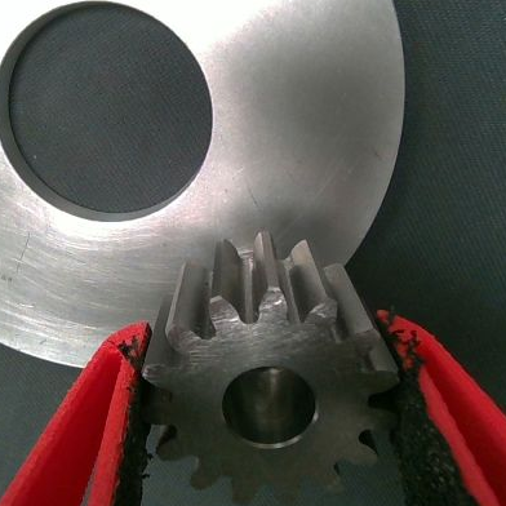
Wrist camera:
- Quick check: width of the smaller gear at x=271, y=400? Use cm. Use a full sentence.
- The real width of the smaller gear at x=271, y=400 is roughly 3.8 centimeters.
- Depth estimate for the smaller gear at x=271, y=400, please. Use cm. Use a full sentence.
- Measured from the camera, the smaller gear at x=271, y=400 is 8.4 centimeters away.
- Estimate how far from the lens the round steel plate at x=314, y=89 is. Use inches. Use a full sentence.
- The distance from the camera to the round steel plate at x=314, y=89 is 4.4 inches.
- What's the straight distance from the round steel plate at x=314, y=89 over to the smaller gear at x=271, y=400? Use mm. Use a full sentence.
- The estimated distance from the smaller gear at x=271, y=400 to the round steel plate at x=314, y=89 is 66 millimeters.
